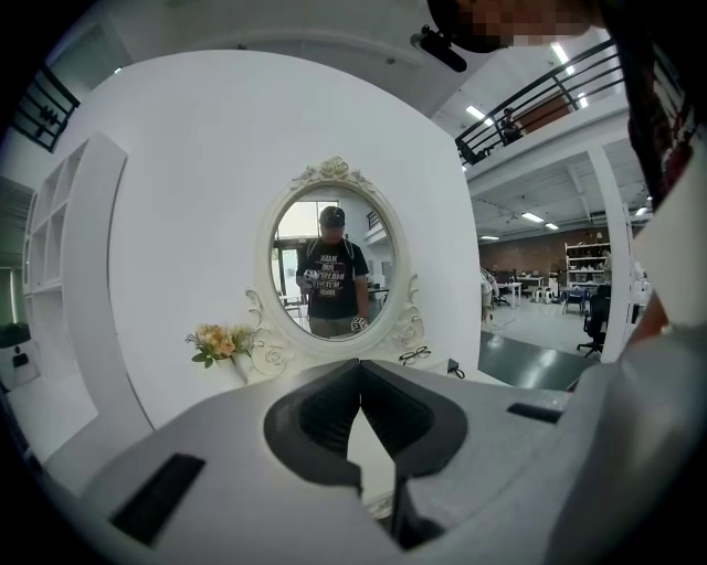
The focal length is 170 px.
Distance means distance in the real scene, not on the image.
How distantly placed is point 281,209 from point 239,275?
0.812ft

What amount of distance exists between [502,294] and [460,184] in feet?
17.828

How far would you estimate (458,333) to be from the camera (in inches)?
29.34

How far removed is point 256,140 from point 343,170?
34.6 centimetres

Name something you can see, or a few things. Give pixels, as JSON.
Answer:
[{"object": "oval mirror", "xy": [333, 259]}]

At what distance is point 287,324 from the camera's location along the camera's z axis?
0.510 metres

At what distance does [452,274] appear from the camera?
2.384 ft

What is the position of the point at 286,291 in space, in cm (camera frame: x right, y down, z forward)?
(-22.9, 3.8, 52.8)

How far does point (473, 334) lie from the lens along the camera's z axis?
2.601 feet

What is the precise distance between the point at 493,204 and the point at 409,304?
4067 mm

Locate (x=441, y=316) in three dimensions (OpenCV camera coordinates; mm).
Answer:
(388, 162, 699)

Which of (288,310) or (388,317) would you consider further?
(388,317)

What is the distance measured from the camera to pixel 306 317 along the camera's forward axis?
1.826ft

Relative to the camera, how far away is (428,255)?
0.674 meters

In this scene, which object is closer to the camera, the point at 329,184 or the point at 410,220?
the point at 329,184

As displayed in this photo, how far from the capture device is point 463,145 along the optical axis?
245.4 centimetres

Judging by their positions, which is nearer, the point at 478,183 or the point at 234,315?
the point at 234,315

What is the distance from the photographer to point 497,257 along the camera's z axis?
15.194 feet
